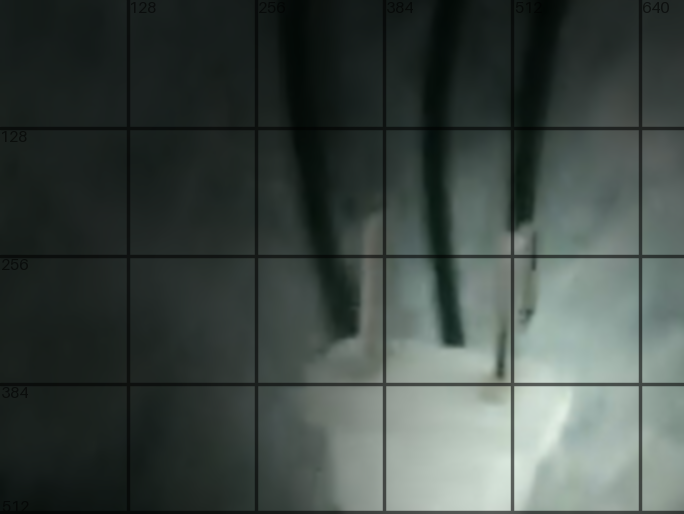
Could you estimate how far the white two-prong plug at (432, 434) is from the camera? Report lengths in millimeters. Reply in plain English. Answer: Looks like 101 mm.
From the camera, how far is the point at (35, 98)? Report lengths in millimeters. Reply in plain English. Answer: It's about 161 mm away.
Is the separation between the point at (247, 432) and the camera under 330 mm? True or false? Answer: True
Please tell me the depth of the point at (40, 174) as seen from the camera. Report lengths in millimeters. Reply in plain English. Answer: Roughly 164 mm.
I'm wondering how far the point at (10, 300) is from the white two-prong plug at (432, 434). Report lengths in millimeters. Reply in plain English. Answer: I get 90 mm.
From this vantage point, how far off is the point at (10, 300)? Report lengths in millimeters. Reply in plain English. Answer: That's 170 mm.
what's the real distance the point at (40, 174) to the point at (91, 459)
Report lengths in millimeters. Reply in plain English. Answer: 45 mm
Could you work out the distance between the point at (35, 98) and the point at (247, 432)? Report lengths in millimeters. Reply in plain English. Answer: Best guess: 56 mm.
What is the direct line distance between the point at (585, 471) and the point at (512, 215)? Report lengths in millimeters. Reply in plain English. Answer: Around 42 mm.
